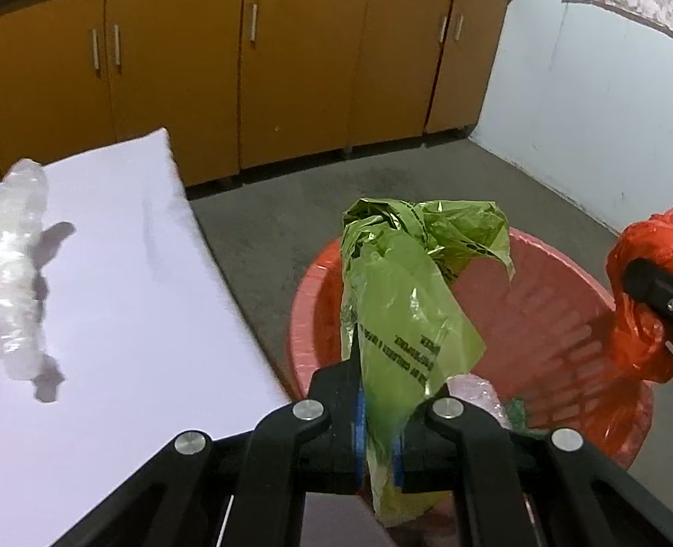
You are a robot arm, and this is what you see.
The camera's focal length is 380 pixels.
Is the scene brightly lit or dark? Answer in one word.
Bright

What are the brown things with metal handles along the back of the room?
Cabinet doors

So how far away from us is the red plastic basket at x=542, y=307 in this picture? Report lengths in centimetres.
33.7 centimeters

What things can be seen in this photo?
A green plastic bag in a black gripper, a red basket, a white table with a clear plastic bundle on it, an orange bag held by another black gripper, brown cabinets, a grey floor and a pale wall.

